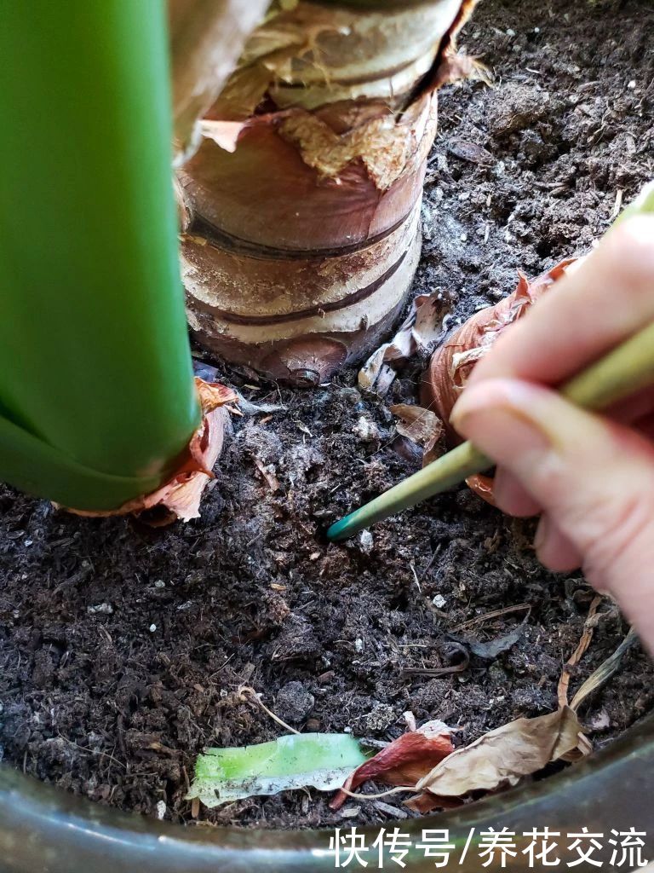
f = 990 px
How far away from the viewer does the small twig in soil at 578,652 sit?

226 millimetres

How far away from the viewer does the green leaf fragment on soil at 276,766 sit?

214 millimetres

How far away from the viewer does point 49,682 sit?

216 millimetres

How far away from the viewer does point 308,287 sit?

233 millimetres

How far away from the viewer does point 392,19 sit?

176 millimetres

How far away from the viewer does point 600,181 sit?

288 millimetres

